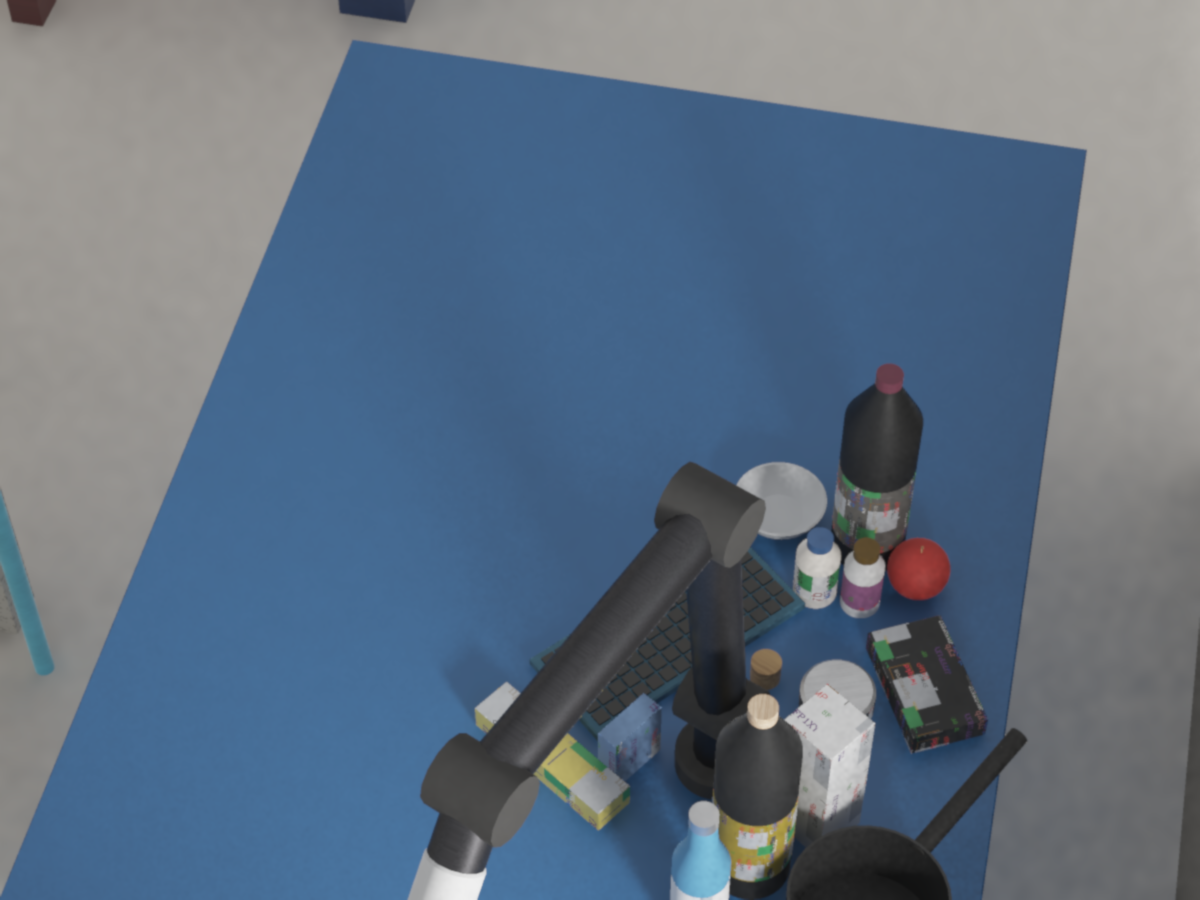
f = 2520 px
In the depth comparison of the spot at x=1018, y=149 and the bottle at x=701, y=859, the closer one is the bottle at x=701, y=859.
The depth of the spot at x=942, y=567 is 2.9 m.
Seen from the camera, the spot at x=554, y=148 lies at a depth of 3.4 m.
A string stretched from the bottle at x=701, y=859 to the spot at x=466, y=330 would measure 0.9 m.
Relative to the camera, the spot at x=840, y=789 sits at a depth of 2.6 m.
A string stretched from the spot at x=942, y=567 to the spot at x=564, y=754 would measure 0.5 m.
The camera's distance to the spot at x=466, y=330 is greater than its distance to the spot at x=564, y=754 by 0.4 m.
